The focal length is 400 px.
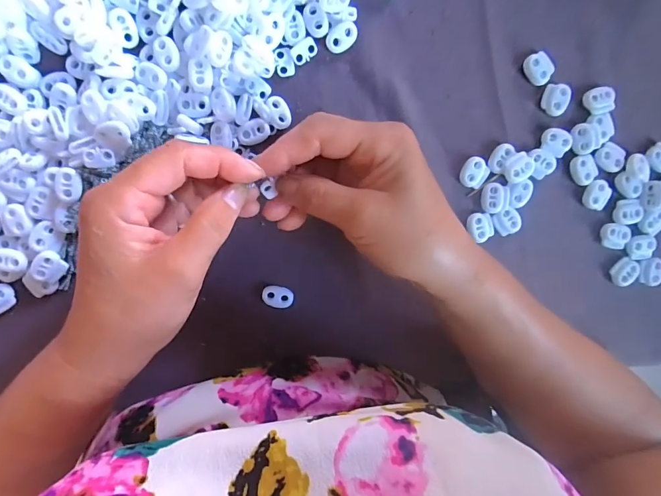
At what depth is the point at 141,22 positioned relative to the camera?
0.841 feet

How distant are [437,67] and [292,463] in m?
0.267

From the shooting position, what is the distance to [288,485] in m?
0.174

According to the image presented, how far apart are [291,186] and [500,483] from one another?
0.172 m

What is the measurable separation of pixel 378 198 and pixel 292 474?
13.6cm

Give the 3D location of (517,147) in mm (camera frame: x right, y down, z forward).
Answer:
(136, -74, 295)

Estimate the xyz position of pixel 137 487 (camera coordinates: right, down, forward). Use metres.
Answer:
(-0.079, 0.098, 0.159)

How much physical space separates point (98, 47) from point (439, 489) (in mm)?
308

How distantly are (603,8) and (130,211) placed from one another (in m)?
0.351

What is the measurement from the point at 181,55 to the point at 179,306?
16.8cm

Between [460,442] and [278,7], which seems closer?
[460,442]

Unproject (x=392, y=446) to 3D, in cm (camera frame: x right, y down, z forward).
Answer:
(2.7, 8.9, 17.8)

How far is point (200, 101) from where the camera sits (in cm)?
25.9

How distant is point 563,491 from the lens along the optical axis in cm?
17.4

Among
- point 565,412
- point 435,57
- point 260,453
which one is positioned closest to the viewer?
point 260,453

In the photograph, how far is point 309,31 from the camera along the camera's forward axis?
269 mm

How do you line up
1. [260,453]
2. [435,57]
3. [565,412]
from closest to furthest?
[260,453]
[565,412]
[435,57]

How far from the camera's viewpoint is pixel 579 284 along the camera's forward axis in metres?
0.333

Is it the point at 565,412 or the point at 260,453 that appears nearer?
the point at 260,453

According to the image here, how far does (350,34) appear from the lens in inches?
10.74

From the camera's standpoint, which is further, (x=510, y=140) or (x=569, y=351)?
(x=510, y=140)

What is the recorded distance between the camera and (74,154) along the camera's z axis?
25.0 centimetres

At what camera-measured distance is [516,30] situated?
0.942 feet
